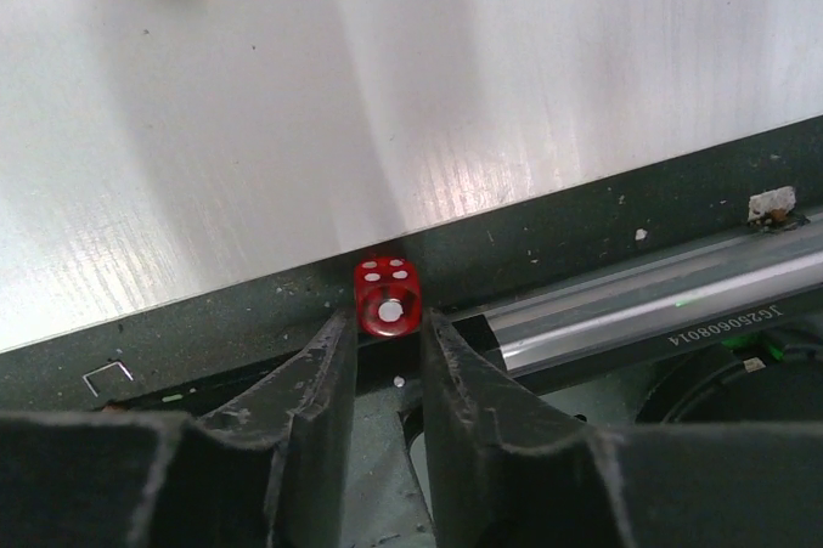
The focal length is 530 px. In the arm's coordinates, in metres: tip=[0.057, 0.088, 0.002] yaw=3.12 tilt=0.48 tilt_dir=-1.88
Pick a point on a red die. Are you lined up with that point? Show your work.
Red die: at (385, 295)
Going straight down, the gripper lands at: (389, 316)
Error right in the image: about -0.001 m
Error up in the image: about 0.009 m
Image right, in the arm's axes = (cos(yaw), sin(yaw)) = (cos(3.12), sin(3.12)) = (-1.000, 0.022)
Image up, in the arm's axes = (-sin(yaw), cos(yaw)) = (-0.022, -1.000)
Move = error right * image right + error up * image up = -0.001 * (-1.000, 0.022) + 0.009 * (-0.022, -1.000) = (0.001, -0.009) m
Goal = tip + move = (0.057, 0.088) + (0.001, -0.009) = (0.058, 0.079) m
Length of the move = sqrt(0.001^2 + (-0.009)^2) = 0.009 m
Lined up (within 0.02 m)? 0.009 < 0.02, so yes
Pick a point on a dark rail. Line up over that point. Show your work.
Dark rail: at (629, 226)
Going straight down, the gripper lands at: (389, 316)
Error right in the image: about 0.075 m
Error up in the image: about 0.021 m
Image right, in the arm's axes = (cos(yaw), sin(yaw)) = (cos(3.12), sin(3.12)) = (-1.000, 0.022)
Image up, in the arm's axes = (-sin(yaw), cos(yaw)) = (-0.022, -1.000)
Move = error right * image right + error up * image up = 0.075 * (-1.000, 0.022) + 0.021 * (-0.022, -1.000) = (-0.075, -0.019) m
Goal = tip + move = (0.057, 0.088) + (-0.075, -0.019) = (-0.018, 0.069) m
Length of the move = sqrt((-0.075)^2 + (-0.019)^2) = 0.077 m
Lined up already (within 0.02 m)? 0.077 >= 0.02, so no
